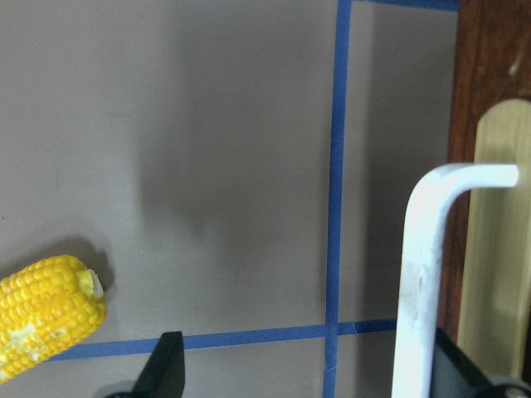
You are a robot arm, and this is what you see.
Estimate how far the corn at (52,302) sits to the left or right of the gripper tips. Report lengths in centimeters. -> 12.7 centimeters to the left or so.
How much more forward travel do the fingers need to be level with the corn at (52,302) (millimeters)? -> 42 millimeters.
